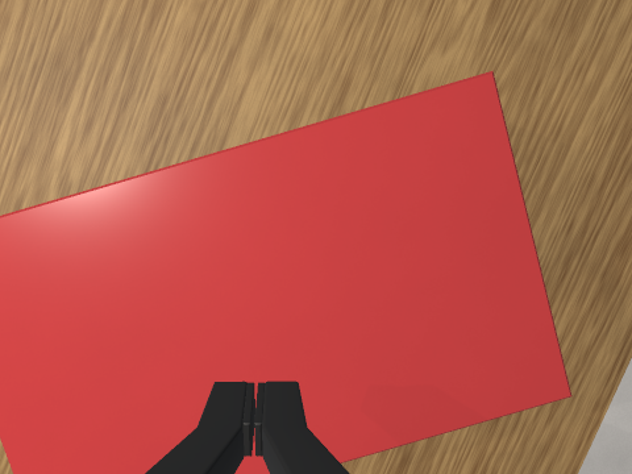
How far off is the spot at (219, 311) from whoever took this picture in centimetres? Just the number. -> 18.9
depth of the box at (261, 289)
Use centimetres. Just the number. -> 18.9
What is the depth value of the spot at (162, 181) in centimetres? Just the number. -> 18.2
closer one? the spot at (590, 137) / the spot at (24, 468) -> spot at (24, 468)
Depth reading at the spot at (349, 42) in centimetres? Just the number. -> 24.8
